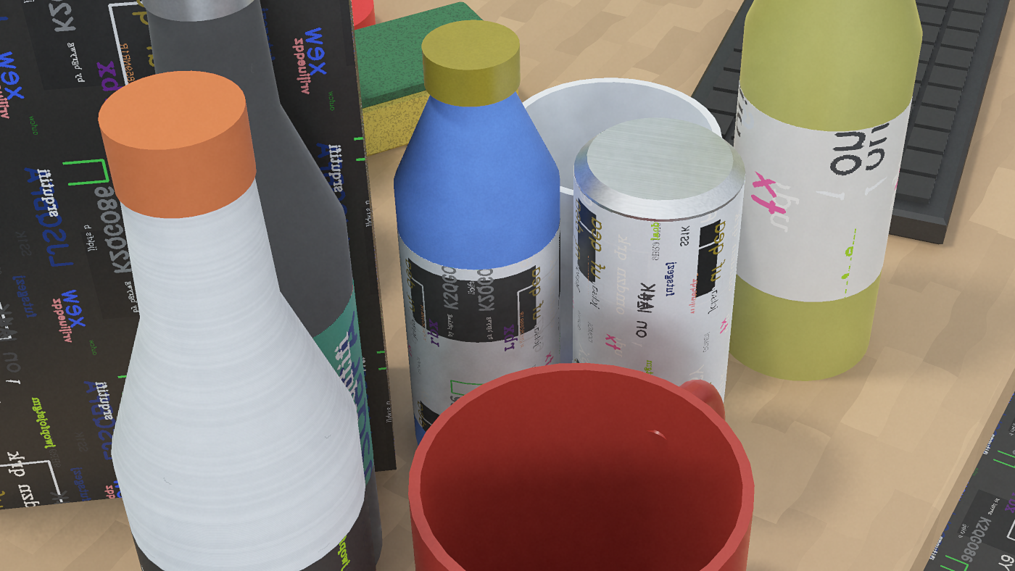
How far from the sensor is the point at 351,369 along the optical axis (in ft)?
1.474

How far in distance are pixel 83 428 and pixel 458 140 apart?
17.0 cm

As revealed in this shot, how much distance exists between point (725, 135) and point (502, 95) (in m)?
0.249

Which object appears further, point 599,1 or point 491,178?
point 599,1

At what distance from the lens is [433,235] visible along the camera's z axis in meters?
0.471

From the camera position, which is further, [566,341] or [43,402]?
[566,341]

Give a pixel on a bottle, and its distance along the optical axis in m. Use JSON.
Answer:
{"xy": [221, 356], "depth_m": 0.328}

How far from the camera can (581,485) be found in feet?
1.466

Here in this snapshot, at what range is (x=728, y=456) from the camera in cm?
39.6

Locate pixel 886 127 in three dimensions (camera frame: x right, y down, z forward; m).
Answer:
(0.129, -0.054, 0.506)

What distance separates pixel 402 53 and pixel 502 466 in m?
0.323

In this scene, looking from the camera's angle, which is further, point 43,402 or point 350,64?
point 43,402

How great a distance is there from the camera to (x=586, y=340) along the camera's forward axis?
0.488 m

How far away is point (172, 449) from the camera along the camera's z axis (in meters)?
0.337

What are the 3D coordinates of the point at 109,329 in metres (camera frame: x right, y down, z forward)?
(-0.130, 0.014, 0.485)

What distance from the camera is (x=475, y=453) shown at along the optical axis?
1.385 feet

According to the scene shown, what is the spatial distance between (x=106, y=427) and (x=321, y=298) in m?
0.133

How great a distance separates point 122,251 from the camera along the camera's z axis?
1.529 feet
